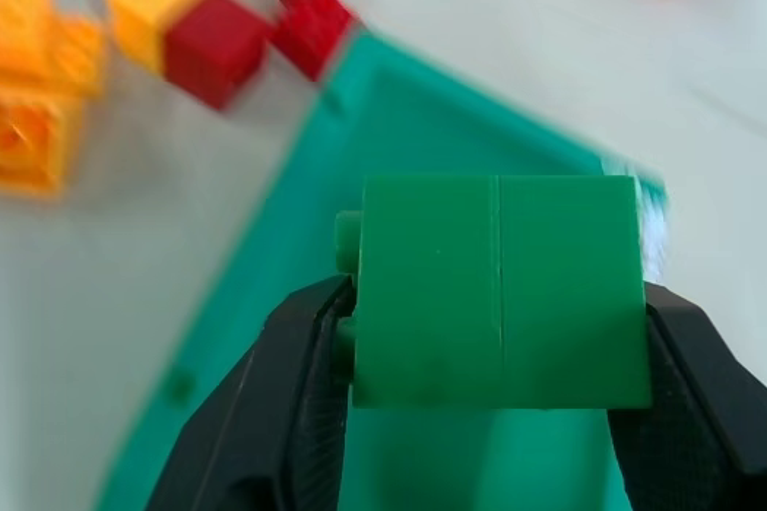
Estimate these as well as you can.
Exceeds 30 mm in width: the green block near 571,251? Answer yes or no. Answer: No
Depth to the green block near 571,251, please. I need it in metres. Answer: 0.083 m
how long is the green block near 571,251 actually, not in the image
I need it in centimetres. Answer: 3.3 cm
